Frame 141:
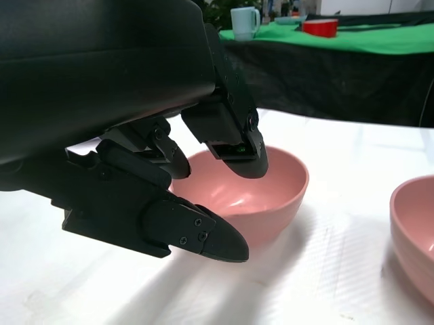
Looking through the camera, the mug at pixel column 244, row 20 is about 79 centimetres away.
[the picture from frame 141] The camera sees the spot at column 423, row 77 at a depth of 62 centimetres.
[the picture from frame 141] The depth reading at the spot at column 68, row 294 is 21 centimetres.
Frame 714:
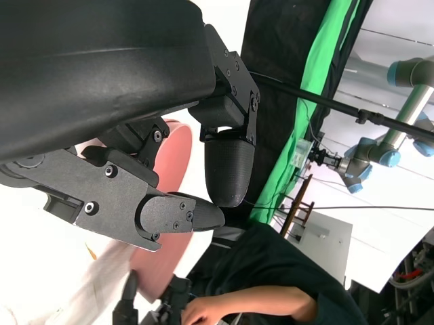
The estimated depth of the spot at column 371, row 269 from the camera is 221 centimetres.
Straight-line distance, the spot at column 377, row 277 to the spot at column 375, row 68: 175 centimetres.
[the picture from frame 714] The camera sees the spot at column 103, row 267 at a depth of 38 centimetres.
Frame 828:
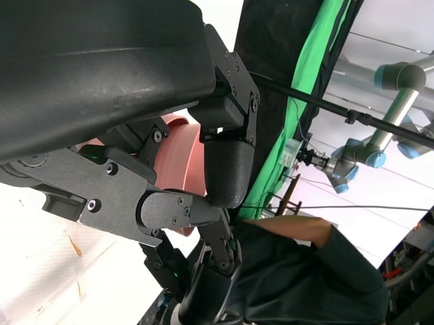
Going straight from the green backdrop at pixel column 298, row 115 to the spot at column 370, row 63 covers 111 centimetres.
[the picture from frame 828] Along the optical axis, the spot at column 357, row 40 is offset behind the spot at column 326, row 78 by 52 centimetres.
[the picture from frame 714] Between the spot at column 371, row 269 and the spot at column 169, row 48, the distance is 265 centimetres.
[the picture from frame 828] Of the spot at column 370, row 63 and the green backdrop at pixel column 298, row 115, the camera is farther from the spot at column 370, row 63.
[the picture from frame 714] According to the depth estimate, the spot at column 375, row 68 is 141 centimetres from the camera.
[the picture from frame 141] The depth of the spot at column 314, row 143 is 40 centimetres.
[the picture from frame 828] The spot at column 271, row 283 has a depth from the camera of 88 centimetres.
